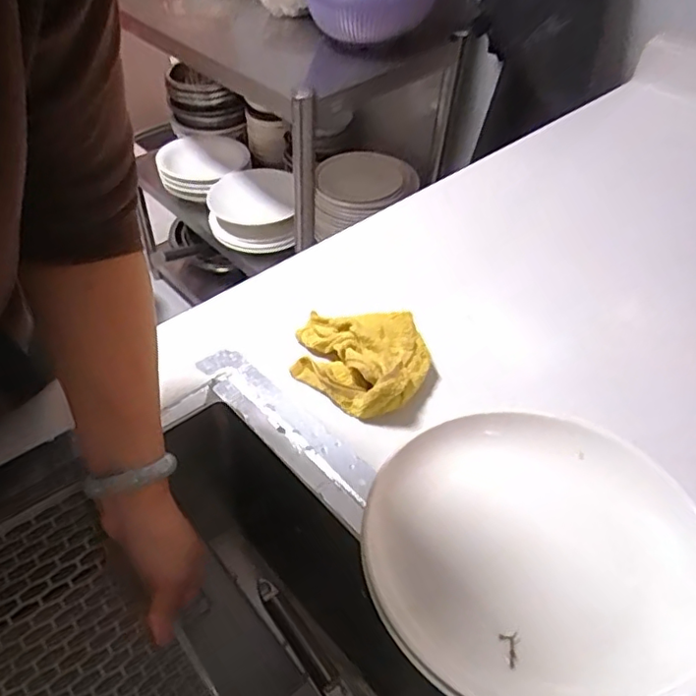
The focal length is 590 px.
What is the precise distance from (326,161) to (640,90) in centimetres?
65.6

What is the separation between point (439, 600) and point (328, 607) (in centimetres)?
19.6

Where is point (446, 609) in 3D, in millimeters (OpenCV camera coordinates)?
(61, 166, 360)

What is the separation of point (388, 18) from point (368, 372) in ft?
2.88

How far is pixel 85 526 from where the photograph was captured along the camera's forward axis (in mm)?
425

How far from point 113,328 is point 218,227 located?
1.08 m

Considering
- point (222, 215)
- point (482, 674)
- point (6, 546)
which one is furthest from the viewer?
point (222, 215)

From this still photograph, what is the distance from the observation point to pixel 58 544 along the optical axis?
41.3 centimetres

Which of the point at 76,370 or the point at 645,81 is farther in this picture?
the point at 645,81

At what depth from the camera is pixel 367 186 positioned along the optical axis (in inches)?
56.49

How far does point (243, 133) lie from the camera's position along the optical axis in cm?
166.6

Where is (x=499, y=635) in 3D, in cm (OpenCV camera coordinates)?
(9.3, 18.0, 35.8)

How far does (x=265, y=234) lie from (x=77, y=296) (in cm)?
104.4

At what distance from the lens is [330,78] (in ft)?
3.92

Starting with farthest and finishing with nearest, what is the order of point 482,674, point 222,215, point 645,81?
point 222,215, point 645,81, point 482,674

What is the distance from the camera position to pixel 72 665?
1.232 feet

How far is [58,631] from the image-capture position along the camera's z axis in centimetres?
38.3

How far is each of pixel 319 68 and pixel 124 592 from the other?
108.8cm

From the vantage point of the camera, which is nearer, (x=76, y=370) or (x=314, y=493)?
(x=76, y=370)

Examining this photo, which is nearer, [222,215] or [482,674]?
[482,674]

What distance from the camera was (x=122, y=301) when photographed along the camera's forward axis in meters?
0.40

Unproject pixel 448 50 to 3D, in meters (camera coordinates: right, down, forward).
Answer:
(0.184, -0.565, 1.279)

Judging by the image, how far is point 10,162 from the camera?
0.24 m
